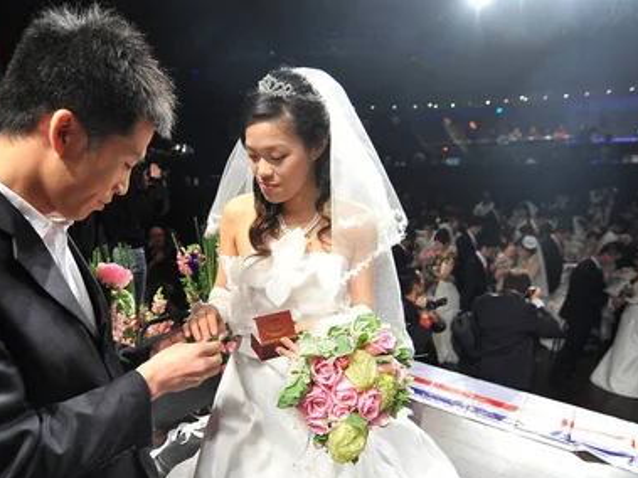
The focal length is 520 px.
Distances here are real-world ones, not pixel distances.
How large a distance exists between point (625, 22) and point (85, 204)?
452 inches

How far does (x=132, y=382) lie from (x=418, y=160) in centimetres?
1034

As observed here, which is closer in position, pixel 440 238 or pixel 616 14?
pixel 440 238

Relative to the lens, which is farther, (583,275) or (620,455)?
(583,275)

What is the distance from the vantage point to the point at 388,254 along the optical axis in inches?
82.5

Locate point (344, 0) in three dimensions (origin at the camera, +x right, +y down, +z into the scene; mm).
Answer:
(278, -2858, 6555)

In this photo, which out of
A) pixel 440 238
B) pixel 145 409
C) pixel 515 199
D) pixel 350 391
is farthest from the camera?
pixel 515 199

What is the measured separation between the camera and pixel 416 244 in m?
6.62

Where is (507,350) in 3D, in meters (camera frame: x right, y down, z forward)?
(1.38, 0.83, 3.98)

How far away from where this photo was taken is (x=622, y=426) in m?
3.07

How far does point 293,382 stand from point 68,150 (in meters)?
0.83

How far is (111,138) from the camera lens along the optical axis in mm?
969

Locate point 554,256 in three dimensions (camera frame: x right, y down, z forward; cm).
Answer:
(262, 21, 615)

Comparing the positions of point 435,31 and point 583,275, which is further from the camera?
point 435,31

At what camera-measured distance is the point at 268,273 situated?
1.86 metres

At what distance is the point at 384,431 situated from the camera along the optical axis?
2218 mm

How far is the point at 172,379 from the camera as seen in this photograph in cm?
106

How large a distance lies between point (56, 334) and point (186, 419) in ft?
7.53

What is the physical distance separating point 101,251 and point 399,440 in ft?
6.78

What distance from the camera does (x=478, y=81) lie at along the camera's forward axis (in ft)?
40.6

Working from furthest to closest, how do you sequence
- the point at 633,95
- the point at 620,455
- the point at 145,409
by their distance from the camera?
the point at 633,95
the point at 620,455
the point at 145,409

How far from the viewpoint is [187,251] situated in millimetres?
2795

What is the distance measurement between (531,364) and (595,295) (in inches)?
55.0
